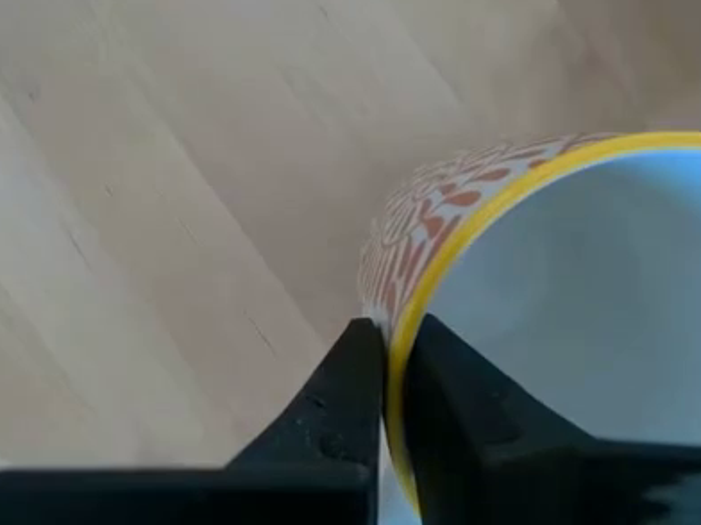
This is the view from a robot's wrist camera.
Let me know the depth of the white mug at (614, 309). Reply in plain English.
The white mug at (614, 309) sits about 0.154 m away.
Depth to the point at (689, 209), please. Reply in plain English.
Depth: 0.127 m.
Camera distance of the point at (653, 233)? Reply in plain English.
Around 0.141 m.
How far off is the point at (0, 270) from whoever took this picture? Reply in plain English.
Somewhere near 0.221 m.
